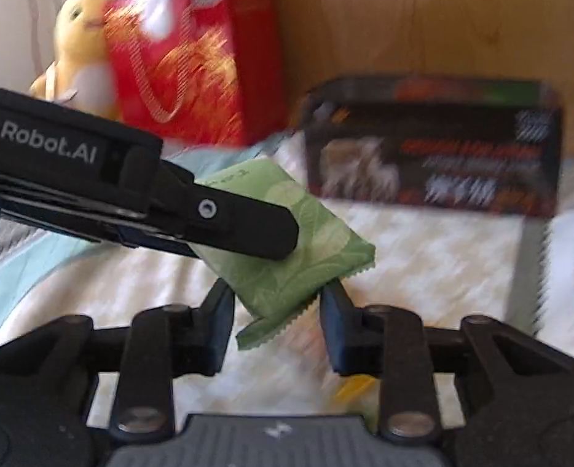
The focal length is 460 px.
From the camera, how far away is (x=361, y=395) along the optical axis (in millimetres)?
185

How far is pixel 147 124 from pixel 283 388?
45.9cm

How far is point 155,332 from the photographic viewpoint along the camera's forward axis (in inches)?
3.41

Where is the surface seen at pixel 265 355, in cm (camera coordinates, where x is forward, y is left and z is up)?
(21.7, 1.0, -5.9)

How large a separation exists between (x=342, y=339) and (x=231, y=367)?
12.8cm

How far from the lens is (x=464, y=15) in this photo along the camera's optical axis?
40.5 cm

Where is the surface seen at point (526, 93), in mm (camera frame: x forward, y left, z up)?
(325, -197, 109)

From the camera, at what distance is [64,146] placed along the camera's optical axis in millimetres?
85

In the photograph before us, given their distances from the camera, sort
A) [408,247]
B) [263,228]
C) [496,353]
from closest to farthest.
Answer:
[496,353] → [263,228] → [408,247]

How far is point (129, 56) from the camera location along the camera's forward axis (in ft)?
1.727

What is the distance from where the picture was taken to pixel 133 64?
0.529 meters

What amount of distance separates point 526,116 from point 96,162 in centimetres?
27.5

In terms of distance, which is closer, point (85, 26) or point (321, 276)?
point (321, 276)

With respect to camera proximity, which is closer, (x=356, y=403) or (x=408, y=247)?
(x=356, y=403)

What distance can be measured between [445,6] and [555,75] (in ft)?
0.446

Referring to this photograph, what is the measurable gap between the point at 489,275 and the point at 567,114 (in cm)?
27.9

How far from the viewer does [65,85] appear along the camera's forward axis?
22.11 inches

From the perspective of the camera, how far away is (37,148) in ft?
0.268

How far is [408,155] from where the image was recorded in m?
0.316

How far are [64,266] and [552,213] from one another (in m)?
0.340

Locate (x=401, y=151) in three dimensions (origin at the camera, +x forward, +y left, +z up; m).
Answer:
(0.317, -0.082, 0.057)

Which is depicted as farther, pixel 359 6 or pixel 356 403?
pixel 359 6

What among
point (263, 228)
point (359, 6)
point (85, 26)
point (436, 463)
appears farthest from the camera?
point (85, 26)
